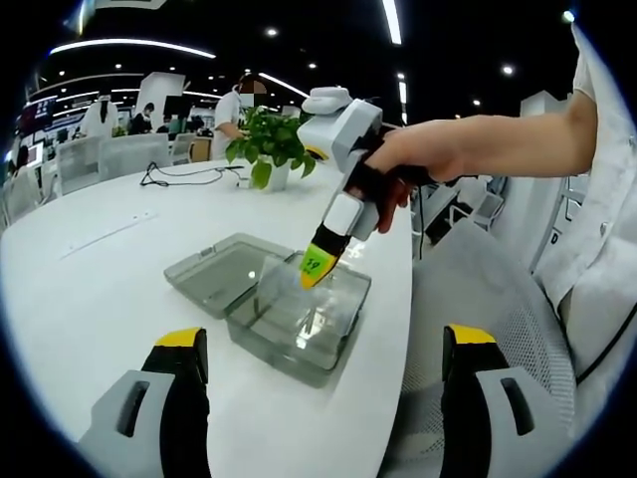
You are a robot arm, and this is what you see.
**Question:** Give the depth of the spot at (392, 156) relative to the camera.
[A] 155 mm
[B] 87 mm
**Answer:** A

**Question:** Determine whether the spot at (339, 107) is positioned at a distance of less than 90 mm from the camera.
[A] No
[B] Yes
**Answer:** A

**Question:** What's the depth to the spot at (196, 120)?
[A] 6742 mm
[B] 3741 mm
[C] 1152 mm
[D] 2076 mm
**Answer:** B

